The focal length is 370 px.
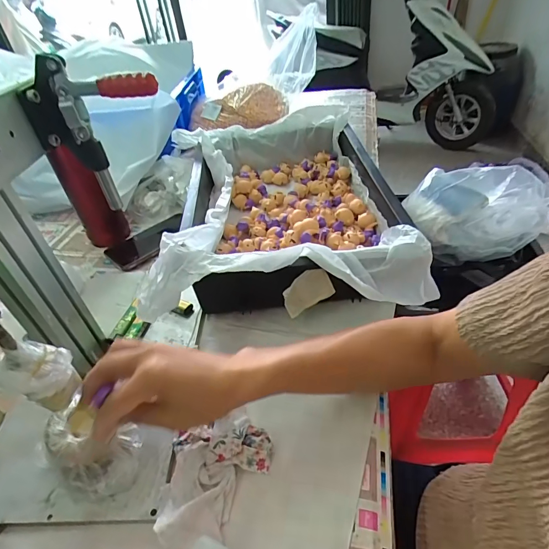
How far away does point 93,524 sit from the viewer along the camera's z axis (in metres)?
0.33

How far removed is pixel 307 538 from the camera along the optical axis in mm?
312

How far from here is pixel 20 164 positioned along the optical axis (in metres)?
0.34

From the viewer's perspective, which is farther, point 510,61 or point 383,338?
point 510,61

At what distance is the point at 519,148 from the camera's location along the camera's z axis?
83.76 inches

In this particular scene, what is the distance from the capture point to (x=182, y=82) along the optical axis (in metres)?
1.00

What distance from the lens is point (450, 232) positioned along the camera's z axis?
75.0 cm

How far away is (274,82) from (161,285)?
749mm

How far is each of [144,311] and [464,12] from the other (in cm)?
253.7

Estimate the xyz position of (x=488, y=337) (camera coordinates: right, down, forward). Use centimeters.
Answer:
(17.1, 5.1, 29.2)

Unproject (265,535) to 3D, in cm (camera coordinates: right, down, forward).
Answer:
(-0.7, 22.6, 31.6)

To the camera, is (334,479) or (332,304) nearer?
(334,479)

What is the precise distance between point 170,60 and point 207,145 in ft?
1.66

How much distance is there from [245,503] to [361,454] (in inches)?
4.66

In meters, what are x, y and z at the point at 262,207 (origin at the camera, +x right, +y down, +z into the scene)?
(-0.022, -0.124, 0.671)

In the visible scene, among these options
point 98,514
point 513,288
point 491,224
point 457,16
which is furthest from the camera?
point 457,16

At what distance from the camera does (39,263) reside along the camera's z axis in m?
0.37

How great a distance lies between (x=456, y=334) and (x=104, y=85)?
40.6cm

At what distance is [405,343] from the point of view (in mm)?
354

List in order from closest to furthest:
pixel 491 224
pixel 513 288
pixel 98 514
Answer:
1. pixel 513 288
2. pixel 98 514
3. pixel 491 224

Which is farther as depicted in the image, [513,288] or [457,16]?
[457,16]

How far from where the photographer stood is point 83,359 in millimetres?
430

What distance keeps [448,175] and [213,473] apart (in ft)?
2.31
